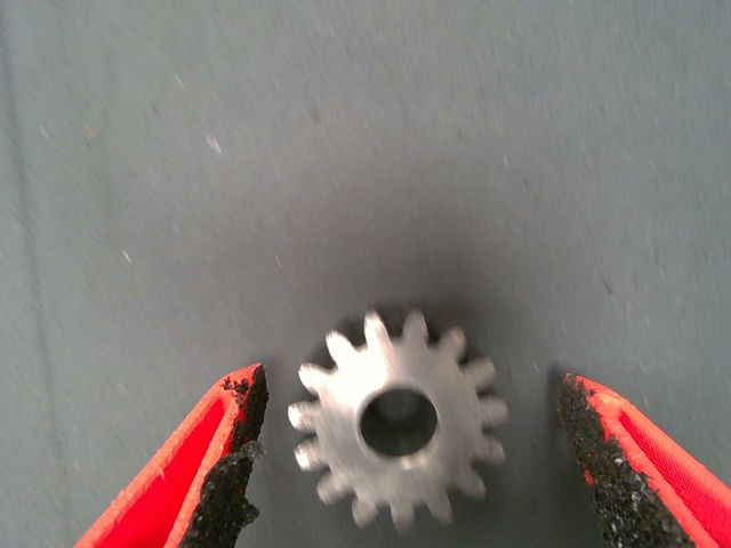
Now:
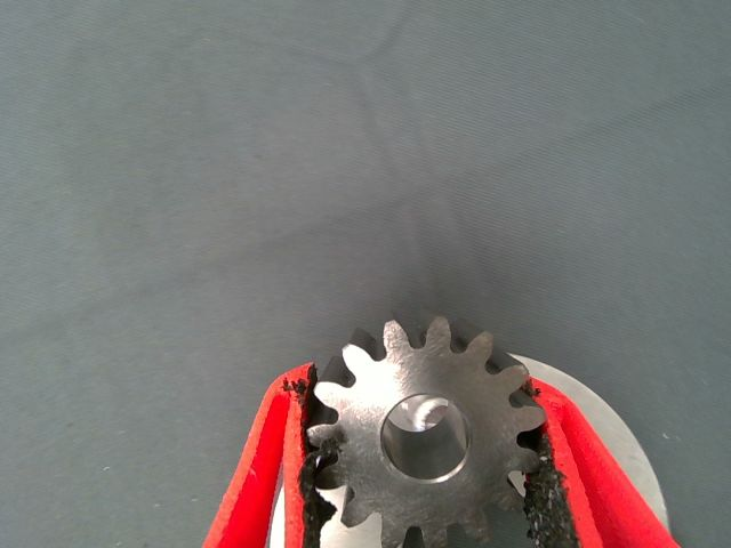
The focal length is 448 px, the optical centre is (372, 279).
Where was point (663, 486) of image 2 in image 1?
out of view
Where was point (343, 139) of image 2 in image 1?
out of view
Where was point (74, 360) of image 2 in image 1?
out of view
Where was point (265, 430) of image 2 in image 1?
on the gripper
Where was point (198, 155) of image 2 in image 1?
out of view
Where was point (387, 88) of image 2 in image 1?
out of view
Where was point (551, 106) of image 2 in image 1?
out of view
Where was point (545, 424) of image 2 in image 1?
on the gripper
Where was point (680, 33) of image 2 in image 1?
out of view
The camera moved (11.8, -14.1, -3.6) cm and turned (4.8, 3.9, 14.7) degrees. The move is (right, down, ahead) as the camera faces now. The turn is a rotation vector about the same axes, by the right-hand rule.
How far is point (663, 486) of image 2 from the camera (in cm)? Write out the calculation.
Same point in image 1: out of view, so can't triangulate
Depth ≈ 16.6 cm
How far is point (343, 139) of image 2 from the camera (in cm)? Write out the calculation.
Same point in image 1: out of view, so can't triangulate
Depth ≈ 16.5 cm
